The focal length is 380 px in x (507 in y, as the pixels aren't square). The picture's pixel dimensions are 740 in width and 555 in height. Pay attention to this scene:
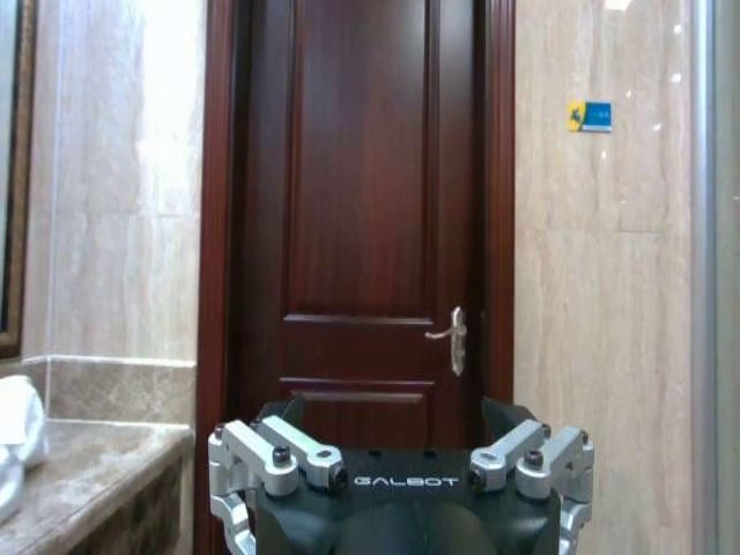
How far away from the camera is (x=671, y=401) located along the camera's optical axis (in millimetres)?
1013

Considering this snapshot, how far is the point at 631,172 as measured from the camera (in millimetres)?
1022

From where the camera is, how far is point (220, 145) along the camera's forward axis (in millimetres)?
974

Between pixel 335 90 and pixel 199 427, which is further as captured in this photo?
pixel 335 90

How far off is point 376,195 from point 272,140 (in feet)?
1.06

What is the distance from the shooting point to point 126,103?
100.3cm

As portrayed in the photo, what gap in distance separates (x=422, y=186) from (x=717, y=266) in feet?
2.57

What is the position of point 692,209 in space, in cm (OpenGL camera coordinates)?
(86.2, 14.6, -102.6)

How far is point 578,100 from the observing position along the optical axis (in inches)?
40.17

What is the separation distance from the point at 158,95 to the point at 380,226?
2.139 ft

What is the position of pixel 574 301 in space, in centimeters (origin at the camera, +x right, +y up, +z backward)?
(52.6, -3.9, -100.0)

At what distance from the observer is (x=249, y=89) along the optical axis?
3.570 ft

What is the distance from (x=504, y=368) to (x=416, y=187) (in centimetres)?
44.7

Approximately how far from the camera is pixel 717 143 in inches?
39.26

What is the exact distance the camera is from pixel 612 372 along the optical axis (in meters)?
1.00

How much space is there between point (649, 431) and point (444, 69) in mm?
939

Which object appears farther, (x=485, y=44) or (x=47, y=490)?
(x=485, y=44)

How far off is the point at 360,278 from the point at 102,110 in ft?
2.50

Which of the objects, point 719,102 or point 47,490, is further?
point 719,102

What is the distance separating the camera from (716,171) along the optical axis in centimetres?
99.7

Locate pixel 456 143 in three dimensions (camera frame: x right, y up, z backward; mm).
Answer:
(236, 302, -1105)
